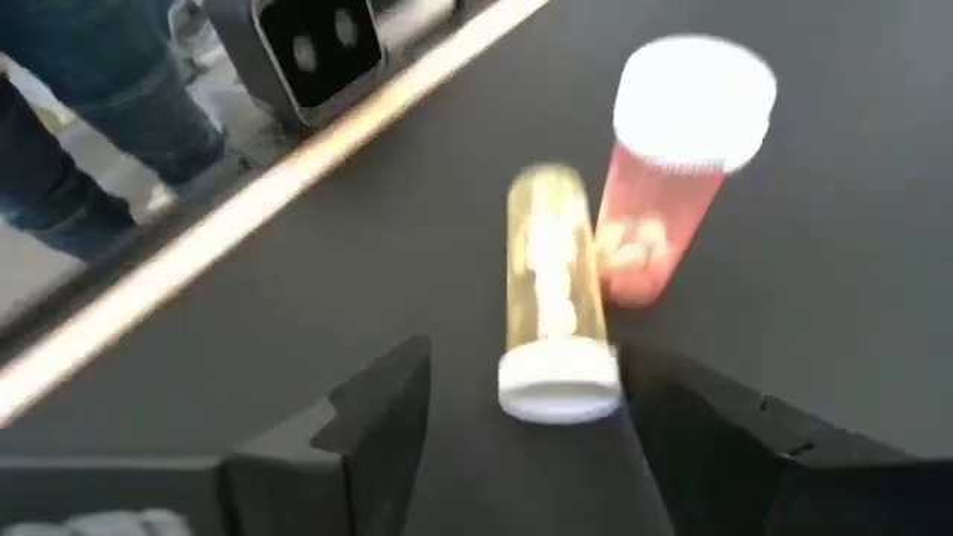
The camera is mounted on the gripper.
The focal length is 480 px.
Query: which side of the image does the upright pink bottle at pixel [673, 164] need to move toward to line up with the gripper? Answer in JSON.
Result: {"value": "left"}
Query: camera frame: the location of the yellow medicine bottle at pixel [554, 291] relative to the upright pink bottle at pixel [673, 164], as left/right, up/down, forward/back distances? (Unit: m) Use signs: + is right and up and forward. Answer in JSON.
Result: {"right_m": -0.020, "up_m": -0.025, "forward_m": 0.019}
